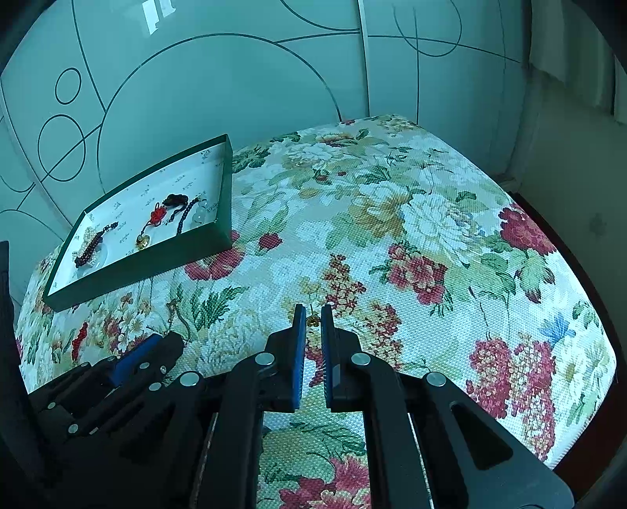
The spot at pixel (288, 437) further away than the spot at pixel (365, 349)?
no

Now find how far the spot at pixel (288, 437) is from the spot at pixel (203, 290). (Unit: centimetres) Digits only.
13.3

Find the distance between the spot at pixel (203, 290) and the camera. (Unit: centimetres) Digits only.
18.6

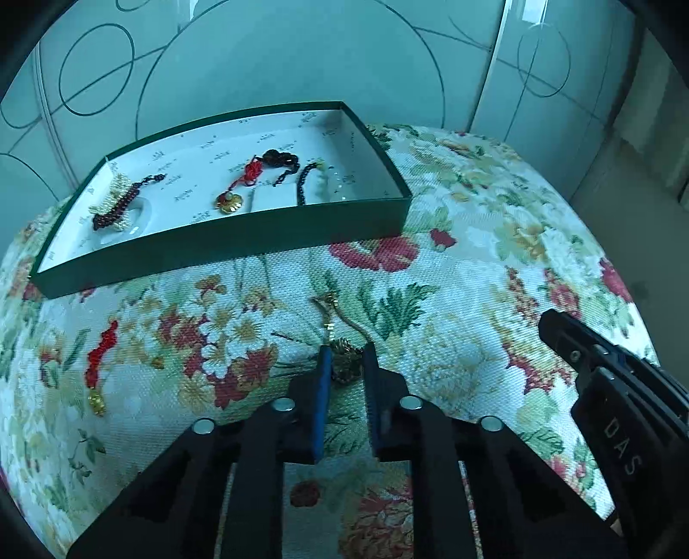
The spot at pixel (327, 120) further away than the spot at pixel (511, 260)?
yes

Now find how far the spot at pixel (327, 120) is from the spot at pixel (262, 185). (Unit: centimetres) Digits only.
14.5

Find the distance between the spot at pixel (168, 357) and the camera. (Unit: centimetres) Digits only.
12.1

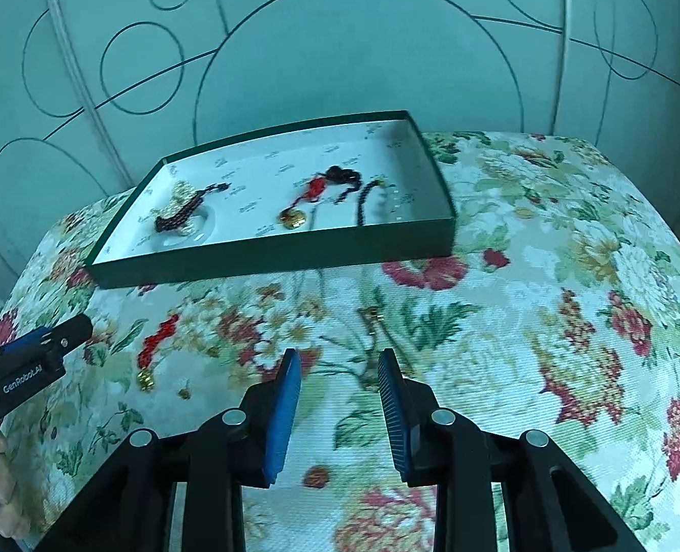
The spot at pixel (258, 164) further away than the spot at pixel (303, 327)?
yes

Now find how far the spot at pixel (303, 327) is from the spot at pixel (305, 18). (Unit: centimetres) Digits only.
36.2

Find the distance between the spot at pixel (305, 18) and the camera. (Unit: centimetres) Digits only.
28.6

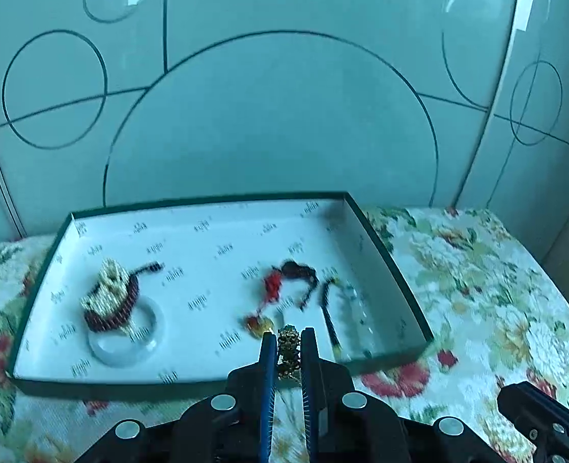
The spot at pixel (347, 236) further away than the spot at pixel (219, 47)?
yes

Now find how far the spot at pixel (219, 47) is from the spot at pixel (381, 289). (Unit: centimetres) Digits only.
30.2

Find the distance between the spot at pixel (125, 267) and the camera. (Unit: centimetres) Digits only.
28.9

